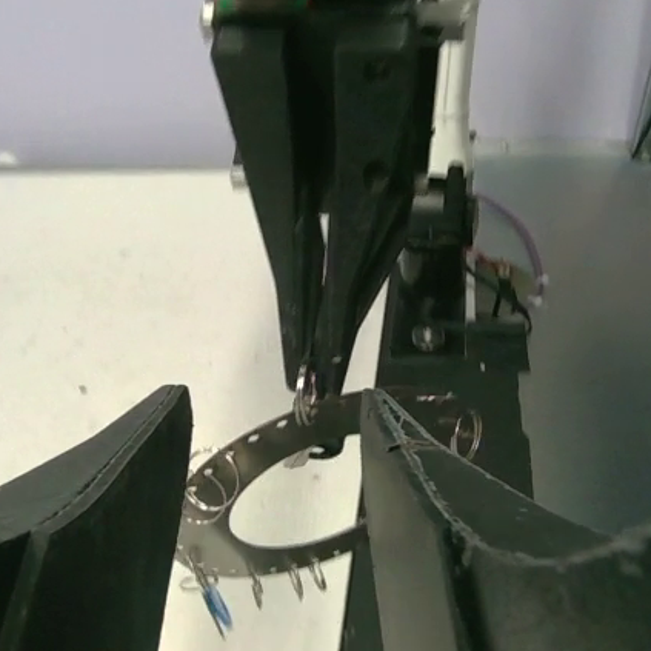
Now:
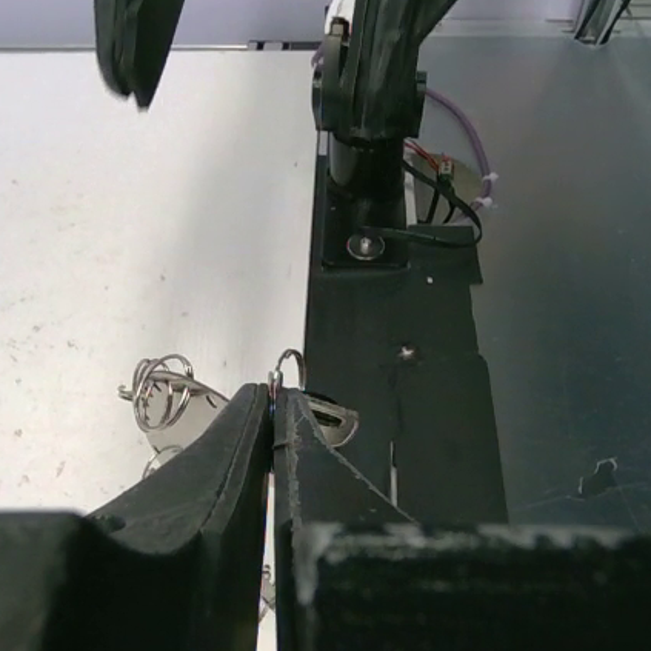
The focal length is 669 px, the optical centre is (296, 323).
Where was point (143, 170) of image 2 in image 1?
[246, 268]
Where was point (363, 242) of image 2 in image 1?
[426, 332]
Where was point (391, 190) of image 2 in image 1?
[452, 289]
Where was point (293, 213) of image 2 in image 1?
[368, 307]
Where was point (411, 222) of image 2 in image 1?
[470, 317]
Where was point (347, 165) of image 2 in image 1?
[414, 268]
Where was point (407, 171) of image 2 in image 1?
[468, 273]
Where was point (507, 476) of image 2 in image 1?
hidden
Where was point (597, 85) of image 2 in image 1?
[649, 199]
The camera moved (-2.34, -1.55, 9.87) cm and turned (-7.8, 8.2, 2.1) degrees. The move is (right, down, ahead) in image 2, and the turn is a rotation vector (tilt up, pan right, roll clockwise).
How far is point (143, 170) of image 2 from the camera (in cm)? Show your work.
Match in image 1: (246, 268)
Lens distortion: small
Without the rotation = (246, 268) rotated by (7.8, -8.2, -2.1) degrees = (142, 176)
Shift in y = 176 - 170 = 6 px, too small to triangulate
Depth by eye ≈ 62.4 cm
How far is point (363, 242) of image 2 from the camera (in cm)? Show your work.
Match in image 1: (426, 332)
Lens distortion: small
Without the rotation = (426, 332) rotated by (7.8, -8.2, -2.1) degrees = (328, 238)
Shift in x = 328 - 363 = -35 px
Pixels from centre = 328 - 296 = 32 px
Depth = (focal length × move right - pixels from centre × move ahead) / shift = (669 × (-2.34) - 32 × 9.87) / (-35) = (-1565.46 - 315.84) / (-35) = -1881.3 / (-35) = 53.8 cm
